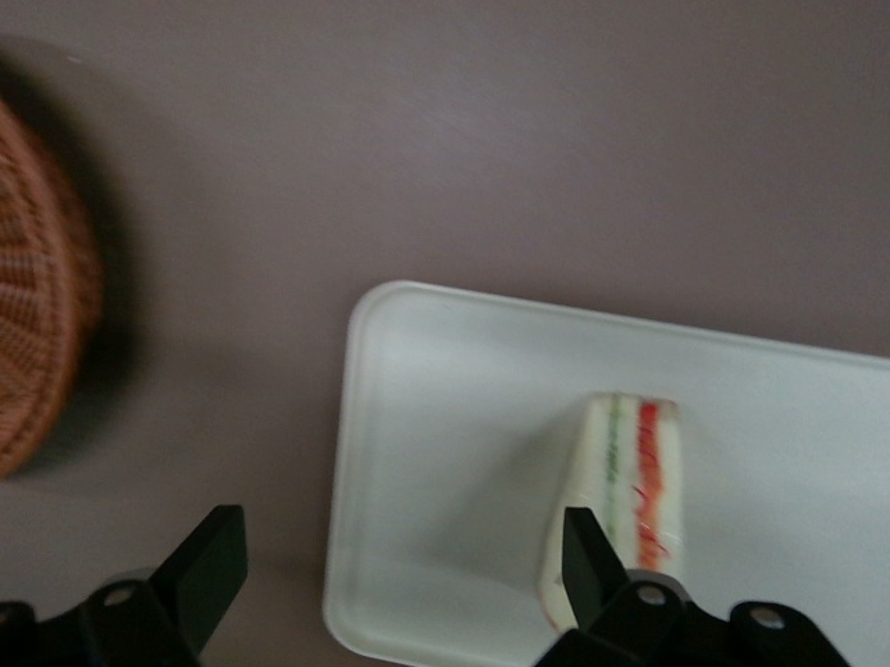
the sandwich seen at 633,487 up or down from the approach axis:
down
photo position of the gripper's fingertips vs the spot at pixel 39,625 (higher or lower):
higher
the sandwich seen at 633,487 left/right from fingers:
11.0 cm right
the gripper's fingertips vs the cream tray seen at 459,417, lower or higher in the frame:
lower
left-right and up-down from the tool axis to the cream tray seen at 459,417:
2.0 cm right, then 2.3 cm down
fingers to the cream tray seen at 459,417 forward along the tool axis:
16.7 cm
